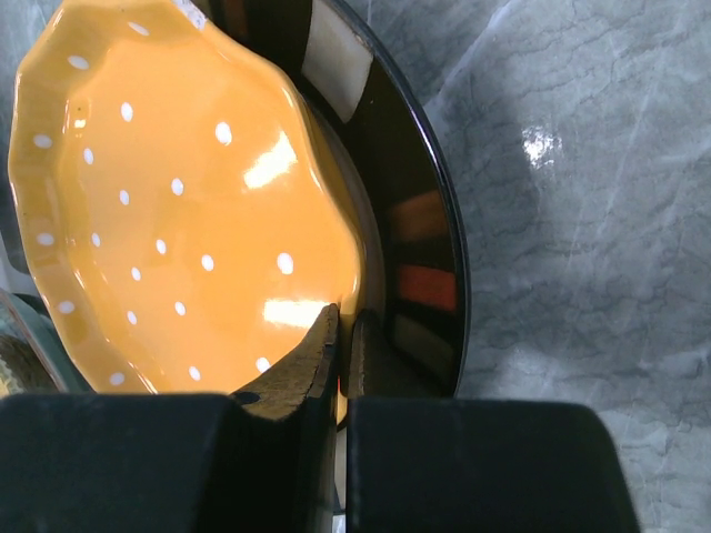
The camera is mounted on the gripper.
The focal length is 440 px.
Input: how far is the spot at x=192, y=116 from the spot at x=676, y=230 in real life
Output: 161 mm
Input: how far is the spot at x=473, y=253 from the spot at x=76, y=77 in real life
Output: 180 mm
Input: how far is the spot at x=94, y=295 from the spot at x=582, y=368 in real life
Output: 231 mm
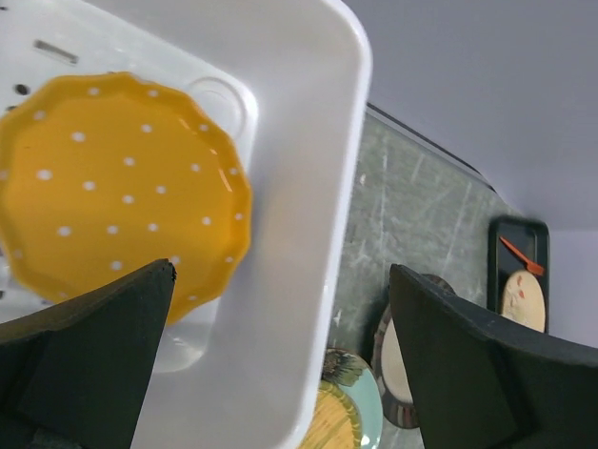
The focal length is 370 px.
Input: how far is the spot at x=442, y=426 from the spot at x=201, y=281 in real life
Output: 250 mm
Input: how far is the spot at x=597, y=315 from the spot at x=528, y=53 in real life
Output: 684 mm
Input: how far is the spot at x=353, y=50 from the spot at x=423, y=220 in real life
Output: 378 mm
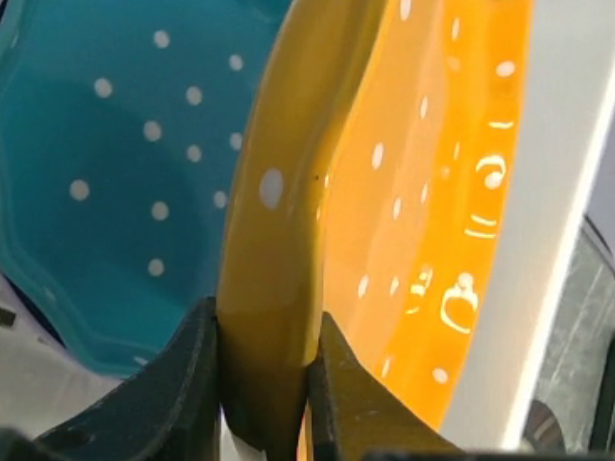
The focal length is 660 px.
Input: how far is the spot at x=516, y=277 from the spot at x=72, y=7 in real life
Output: 214 mm
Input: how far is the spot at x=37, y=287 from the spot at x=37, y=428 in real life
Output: 86 mm
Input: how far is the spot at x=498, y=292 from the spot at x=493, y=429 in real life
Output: 61 mm
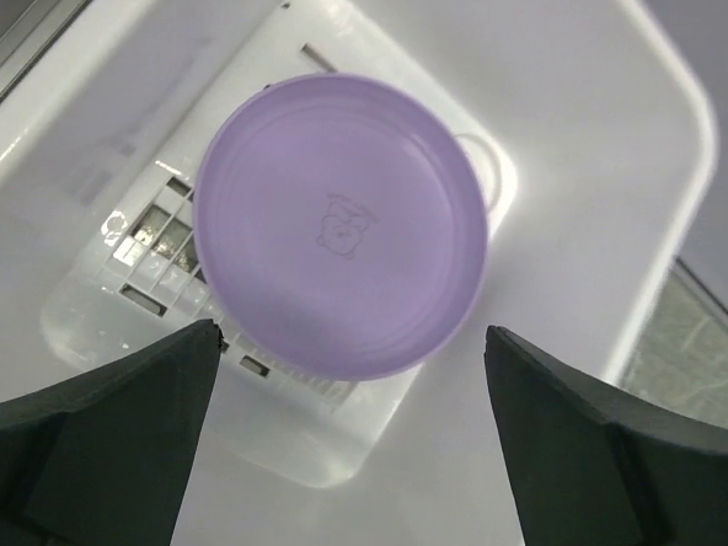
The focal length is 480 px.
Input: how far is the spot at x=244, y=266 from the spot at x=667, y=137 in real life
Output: 271 mm
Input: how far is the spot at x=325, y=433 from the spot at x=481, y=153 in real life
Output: 245 mm
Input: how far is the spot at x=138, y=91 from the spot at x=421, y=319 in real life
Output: 219 mm
